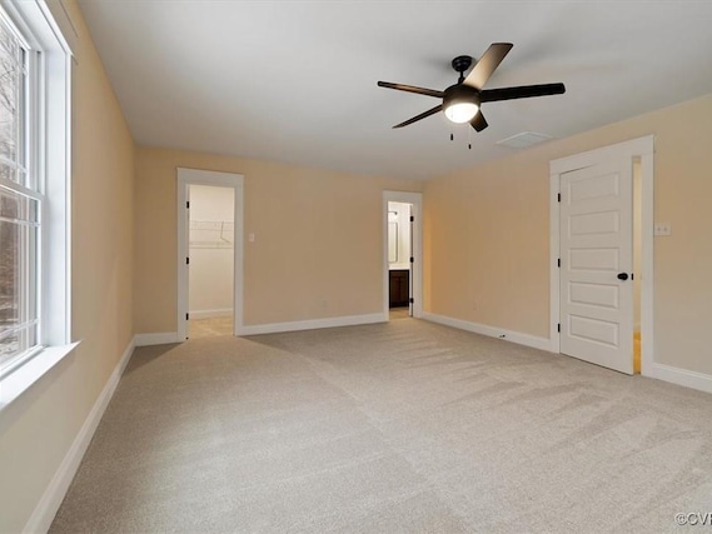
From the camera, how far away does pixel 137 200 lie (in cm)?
416

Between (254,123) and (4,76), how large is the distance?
87.7 inches

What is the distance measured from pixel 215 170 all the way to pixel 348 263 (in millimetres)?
2385

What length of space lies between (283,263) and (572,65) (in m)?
3.96

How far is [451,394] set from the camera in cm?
271

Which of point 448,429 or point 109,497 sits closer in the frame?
point 109,497

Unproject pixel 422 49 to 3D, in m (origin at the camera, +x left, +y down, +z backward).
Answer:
(-0.44, -1.43, -2.22)

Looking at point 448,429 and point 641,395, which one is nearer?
point 448,429

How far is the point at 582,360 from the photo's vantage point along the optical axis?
3.67m

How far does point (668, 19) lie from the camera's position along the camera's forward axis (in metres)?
1.93

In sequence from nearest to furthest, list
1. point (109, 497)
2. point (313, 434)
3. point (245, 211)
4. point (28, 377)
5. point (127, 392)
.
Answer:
point (28, 377) → point (109, 497) → point (313, 434) → point (127, 392) → point (245, 211)

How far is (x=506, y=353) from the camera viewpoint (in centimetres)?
389

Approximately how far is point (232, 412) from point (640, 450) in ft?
8.36

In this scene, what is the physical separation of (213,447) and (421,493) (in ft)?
3.93

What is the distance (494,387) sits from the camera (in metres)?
2.88

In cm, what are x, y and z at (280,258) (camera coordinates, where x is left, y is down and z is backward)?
(112, -13, -500)

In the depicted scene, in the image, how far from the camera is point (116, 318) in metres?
2.96

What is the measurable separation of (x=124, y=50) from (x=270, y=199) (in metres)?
2.76

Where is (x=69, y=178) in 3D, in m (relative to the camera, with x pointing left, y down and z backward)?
(1.43, -0.44, -1.66)

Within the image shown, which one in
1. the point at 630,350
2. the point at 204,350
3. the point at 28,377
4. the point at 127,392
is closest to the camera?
the point at 28,377

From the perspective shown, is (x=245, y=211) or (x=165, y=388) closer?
(x=165, y=388)

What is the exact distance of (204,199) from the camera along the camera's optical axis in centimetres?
624

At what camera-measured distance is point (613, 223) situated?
342 cm
